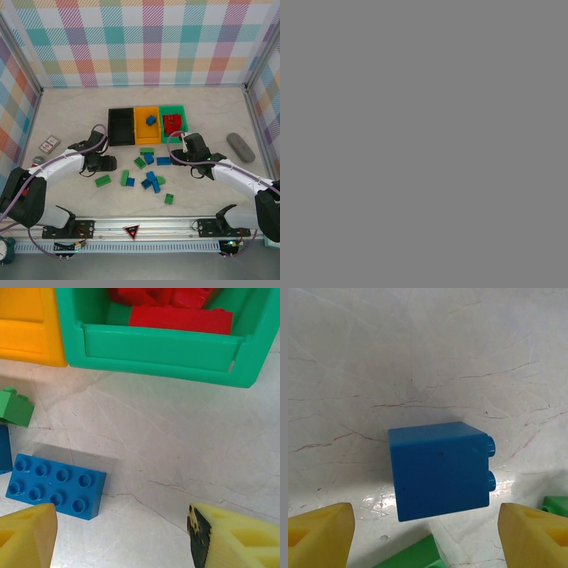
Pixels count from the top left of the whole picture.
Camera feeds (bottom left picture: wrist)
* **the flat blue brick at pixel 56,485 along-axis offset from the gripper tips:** 5 centimetres
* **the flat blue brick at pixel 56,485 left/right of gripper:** left
